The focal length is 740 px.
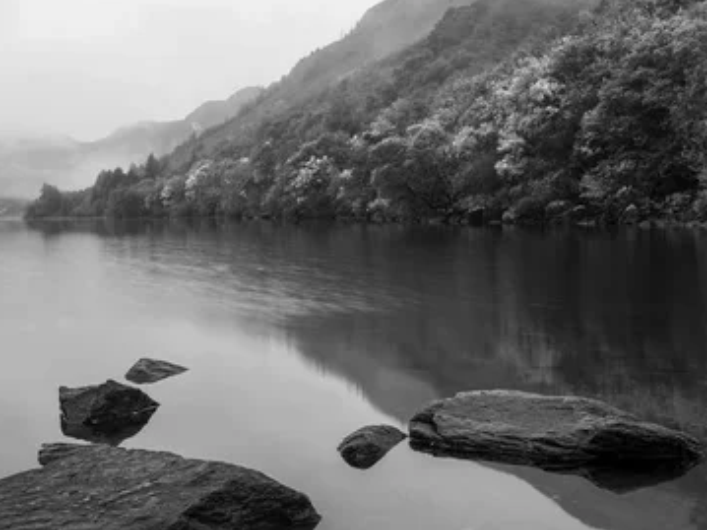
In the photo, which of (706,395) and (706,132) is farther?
(706,132)

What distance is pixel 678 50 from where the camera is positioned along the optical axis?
81320 millimetres

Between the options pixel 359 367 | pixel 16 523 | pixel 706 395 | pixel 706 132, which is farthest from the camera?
pixel 706 132

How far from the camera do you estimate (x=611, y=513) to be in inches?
453

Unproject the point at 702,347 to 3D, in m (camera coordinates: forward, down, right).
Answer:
(22.56, 2.40, 10.09)

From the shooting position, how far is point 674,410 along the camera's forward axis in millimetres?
16463

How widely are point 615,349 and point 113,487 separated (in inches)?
636

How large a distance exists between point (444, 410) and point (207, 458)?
15.7 ft

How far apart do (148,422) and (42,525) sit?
6278 millimetres

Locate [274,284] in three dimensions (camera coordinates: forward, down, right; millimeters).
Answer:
(41574, 1110, -4466)

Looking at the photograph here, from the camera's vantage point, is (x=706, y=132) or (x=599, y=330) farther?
(x=706, y=132)

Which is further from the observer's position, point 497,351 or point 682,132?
point 682,132

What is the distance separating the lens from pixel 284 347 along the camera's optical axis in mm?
24569

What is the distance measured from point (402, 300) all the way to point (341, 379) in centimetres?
1403

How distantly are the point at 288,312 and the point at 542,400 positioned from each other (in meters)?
17.9

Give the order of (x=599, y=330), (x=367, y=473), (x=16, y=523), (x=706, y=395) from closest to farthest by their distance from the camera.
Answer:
(x=16, y=523) → (x=367, y=473) → (x=706, y=395) → (x=599, y=330)

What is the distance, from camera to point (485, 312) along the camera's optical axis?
2977 cm

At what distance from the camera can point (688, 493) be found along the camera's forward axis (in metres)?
12.1

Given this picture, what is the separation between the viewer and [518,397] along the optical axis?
15.2 m

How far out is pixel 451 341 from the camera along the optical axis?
24.4 m

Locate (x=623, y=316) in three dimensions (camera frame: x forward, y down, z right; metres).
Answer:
(28.09, 1.87, 9.80)

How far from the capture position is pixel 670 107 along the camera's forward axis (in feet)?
267

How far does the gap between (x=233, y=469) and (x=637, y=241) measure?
5731cm
